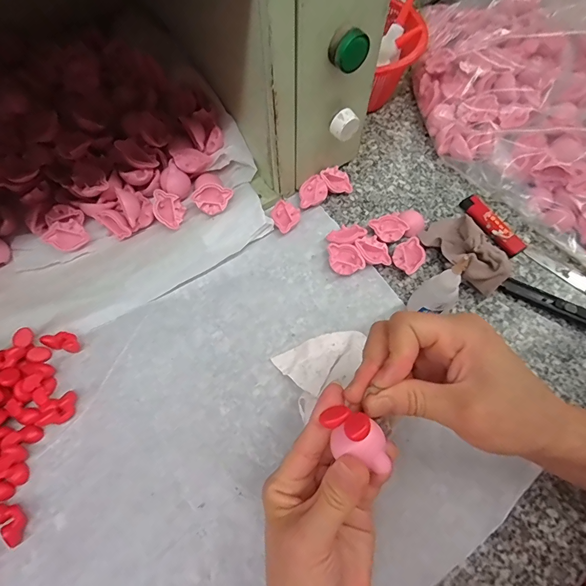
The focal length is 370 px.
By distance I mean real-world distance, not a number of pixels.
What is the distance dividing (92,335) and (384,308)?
0.858 feet

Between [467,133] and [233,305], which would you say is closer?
[233,305]

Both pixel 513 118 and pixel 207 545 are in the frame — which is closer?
pixel 207 545

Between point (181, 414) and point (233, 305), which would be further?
point (233, 305)

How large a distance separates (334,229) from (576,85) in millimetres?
335

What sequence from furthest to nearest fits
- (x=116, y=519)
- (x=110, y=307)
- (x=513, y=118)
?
(x=513, y=118) > (x=110, y=307) > (x=116, y=519)

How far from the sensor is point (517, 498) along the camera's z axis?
275mm

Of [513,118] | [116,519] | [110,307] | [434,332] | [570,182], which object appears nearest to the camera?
[434,332]

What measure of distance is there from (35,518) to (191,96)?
0.386 meters

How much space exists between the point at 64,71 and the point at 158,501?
0.392 meters

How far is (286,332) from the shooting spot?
32.9 cm

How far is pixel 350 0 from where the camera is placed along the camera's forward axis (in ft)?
0.814

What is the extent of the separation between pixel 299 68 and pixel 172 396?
0.886ft

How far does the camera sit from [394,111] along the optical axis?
45.2 cm

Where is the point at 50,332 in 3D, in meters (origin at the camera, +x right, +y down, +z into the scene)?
(-0.207, 0.034, 0.316)

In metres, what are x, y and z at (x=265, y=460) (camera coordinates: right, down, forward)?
(-0.021, 0.129, 0.284)

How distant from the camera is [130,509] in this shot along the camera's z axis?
263 millimetres

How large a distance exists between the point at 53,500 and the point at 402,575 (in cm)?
25.5

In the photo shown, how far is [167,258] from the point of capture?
1.136 feet

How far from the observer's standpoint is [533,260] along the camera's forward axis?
0.363m

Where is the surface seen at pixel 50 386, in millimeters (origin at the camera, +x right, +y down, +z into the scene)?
(-199, 77, 304)

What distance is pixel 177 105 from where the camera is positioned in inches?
14.69

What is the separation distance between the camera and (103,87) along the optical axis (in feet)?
1.214
